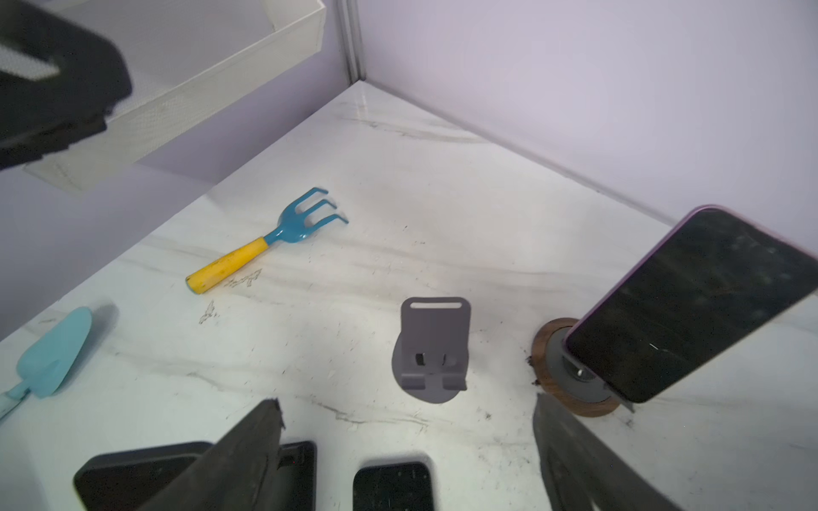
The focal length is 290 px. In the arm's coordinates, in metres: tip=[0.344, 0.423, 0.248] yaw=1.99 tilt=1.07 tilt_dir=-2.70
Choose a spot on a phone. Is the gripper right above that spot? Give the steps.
Phone: pixel (722, 275)
Spot straight below the gripper: (416, 445)
Error right in the image ~ 0.204 m
Error up in the image ~ 0.082 m
Image right, in the arm's axes = (cos(yaw), sin(yaw)) = (cos(1.99), sin(1.99)) = (-0.407, 0.913)
Image up, in the arm's axes = (-sin(yaw), cos(yaw)) = (-0.913, -0.407)
Move = error right * image right + error up * image up = 0.204 * (-0.407, 0.913) + 0.082 * (-0.913, -0.407) = (-0.158, 0.153) m
Target = tip + move = (0.344, 0.423) + (-0.158, 0.153) = (0.186, 0.576) m
Length of the move = sqrt((-0.158)**2 + 0.153**2) = 0.220 m
Lined up (within 0.02 m)? 0.220 >= 0.02, so no
